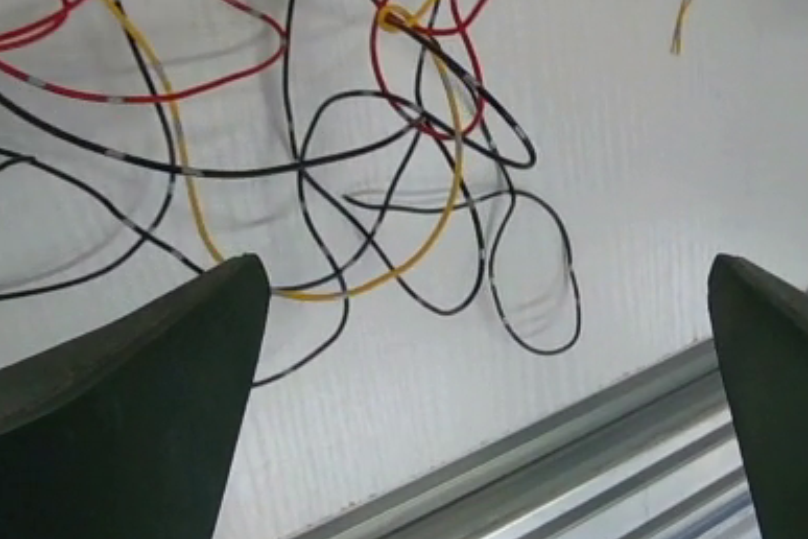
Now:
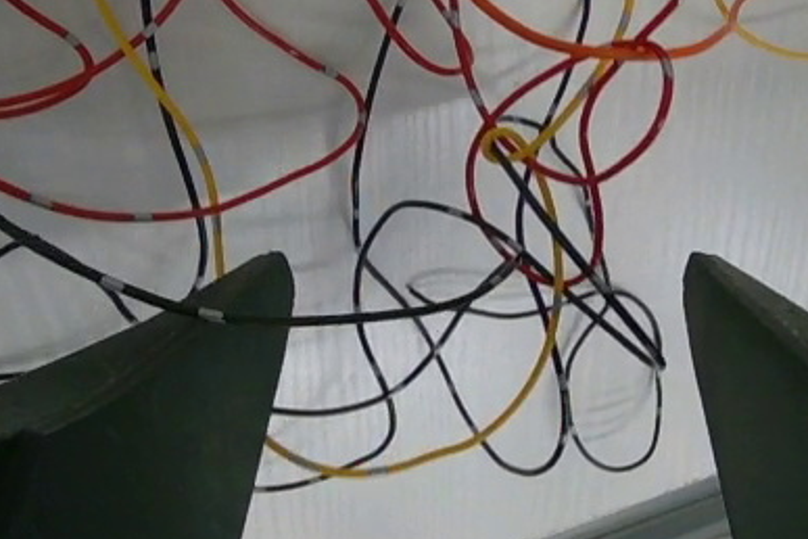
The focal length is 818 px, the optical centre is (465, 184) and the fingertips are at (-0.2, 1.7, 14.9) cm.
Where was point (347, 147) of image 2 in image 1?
[275, 59]
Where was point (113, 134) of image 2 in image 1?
[91, 58]
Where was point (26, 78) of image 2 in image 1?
[20, 16]
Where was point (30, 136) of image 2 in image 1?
[27, 64]
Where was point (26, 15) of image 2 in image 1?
out of view
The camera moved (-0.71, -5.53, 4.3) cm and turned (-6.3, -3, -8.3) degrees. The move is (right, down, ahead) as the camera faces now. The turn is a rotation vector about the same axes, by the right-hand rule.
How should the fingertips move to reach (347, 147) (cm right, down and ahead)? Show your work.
Match in image 1: (275, 59)
Lens distortion: small
Corrected for the turn = (275, 59) rotated by (6.3, 3, 8.3) degrees = (342, -57)
Shift in y = -57 - 147 = -204 px
Pixels from centre = -57 - 184 = -241 px
Depth = (focal length * move down - pixels from centre * move ahead) / shift = (818 * (-5.53) - (-241) * 4.3) / (-204) = (-4523.54 - (-1036.3)) / (-204) = -3487.24 / (-204) = 17.1 cm
Right of the camera = (x - centre x) * depth / focal length = (347 - 465) * 17.1 / 818 = -2.5 cm
Down from the camera = (y - centre y) * depth / focal length = (147 - 184) * 17.1 / 818 = -0.8 cm
Offset = (right, down, depth) - fingertips = (-2.5, -0.8, 17.1) - (-0.2, 1.7, 14.9) = (-2.3, -2.5, 2.2) cm
Between the fingers? no
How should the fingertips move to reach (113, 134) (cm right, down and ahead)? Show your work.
Match in image 1: (91, 58)
Lens distortion: small
Corrected for the turn = (91, 58) rotated by (6.3, 3, 8.3) degrees = (161, -82)
Shift in y = -82 - 134 = -216 px
Pixels from centre = -82 - 184 = -266 px
Depth = (focal length * move down - pixels from centre * move ahead) / shift = (818 * (-5.53) - (-266) * 4.3) / (-216) = (-4523.54 - (-1143.8)) / (-216) = -3379.74 / (-216) = 15.6 cm
Right of the camera = (x - centre x) * depth / focal length = (113 - 465) * 15.6 / 818 = -6.7 cm
Down from the camera = (y - centre y) * depth / focal length = (134 - 184) * 15.6 / 818 = -1.0 cm
Offset = (right, down, depth) - fingertips = (-6.7, -1.0, 15.6) - (-0.2, 1.7, 14.9) = (-6.5, -2.7, 0.7) cm
Between the fingers? no
